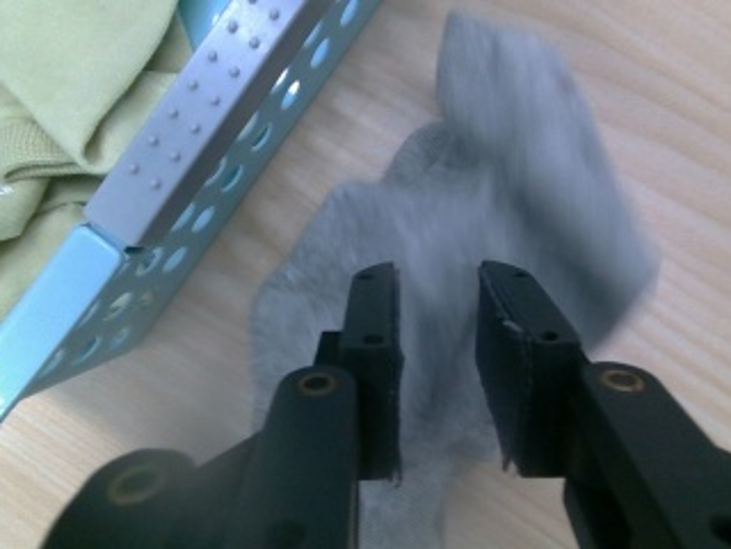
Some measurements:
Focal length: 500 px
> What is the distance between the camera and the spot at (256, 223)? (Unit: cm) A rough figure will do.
Looks like 17 cm.
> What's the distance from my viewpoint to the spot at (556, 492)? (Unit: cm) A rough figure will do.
The camera is 17 cm from the spot at (556, 492).
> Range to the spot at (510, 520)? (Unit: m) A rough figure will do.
It's roughly 0.17 m from the lens.
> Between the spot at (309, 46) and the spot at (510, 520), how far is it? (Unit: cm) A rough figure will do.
~16 cm
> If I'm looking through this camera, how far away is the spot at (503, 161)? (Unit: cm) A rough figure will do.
Roughly 15 cm.
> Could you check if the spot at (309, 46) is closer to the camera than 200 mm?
Yes
